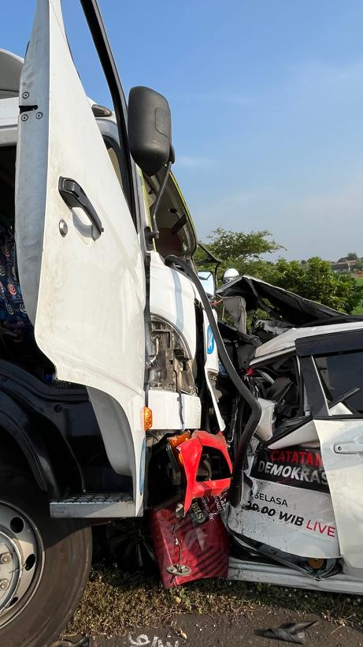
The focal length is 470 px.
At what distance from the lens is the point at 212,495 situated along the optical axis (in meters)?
2.30

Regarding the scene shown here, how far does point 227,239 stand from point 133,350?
14.8 meters

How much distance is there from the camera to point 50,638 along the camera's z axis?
6.79 ft

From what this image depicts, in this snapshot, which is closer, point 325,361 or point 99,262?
point 99,262

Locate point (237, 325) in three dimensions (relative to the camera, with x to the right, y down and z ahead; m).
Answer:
(0.44, 0.02, 3.70)

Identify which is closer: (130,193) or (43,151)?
(43,151)

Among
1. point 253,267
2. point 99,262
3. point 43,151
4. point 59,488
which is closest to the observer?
point 43,151

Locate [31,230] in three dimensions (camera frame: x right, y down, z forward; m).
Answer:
(-0.41, -0.25, 1.31)

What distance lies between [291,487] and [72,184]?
1.87 meters

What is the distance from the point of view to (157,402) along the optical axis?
82.8 inches

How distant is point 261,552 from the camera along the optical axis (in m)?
2.52

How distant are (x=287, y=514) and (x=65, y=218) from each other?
6.17ft

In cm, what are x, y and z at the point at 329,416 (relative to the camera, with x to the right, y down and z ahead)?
(76, 48, 239)

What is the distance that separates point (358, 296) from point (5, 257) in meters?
9.09

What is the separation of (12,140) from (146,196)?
28.8 inches

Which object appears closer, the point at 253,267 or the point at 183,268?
the point at 183,268

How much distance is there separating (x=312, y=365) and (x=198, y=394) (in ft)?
2.16

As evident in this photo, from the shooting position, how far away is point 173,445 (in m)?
2.10

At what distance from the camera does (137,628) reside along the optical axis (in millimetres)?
2343

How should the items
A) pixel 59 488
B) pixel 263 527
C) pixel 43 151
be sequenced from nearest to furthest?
1. pixel 43 151
2. pixel 59 488
3. pixel 263 527

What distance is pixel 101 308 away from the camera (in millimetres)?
1637

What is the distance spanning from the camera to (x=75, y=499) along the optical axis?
1.90 meters

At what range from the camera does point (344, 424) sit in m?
2.34
